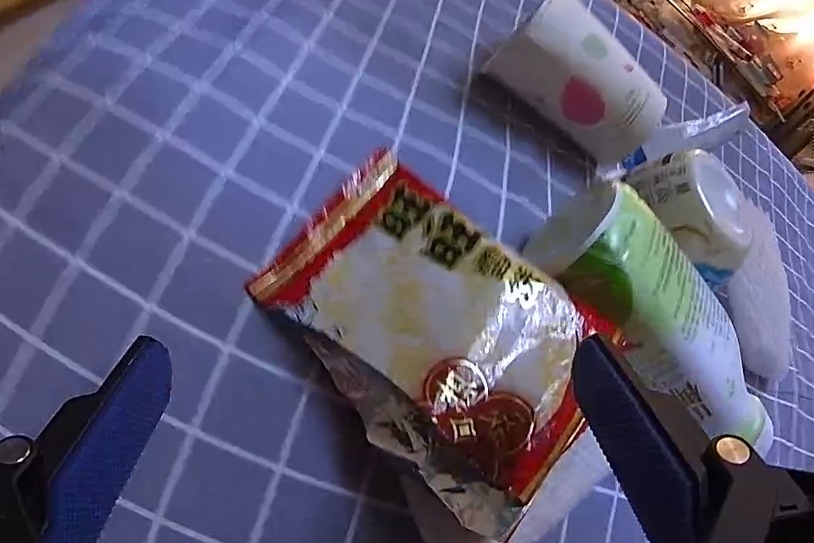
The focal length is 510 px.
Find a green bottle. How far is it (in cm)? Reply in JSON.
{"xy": [652, 298], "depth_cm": 13.2}
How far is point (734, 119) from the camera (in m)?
0.275
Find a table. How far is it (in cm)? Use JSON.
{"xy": [81, 174], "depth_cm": 13.3}
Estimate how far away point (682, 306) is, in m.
0.135
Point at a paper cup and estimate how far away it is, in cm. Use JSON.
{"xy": [577, 74], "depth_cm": 20.6}
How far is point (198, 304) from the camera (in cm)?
12.9
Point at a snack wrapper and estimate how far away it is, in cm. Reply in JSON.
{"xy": [437, 348], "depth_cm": 11.8}
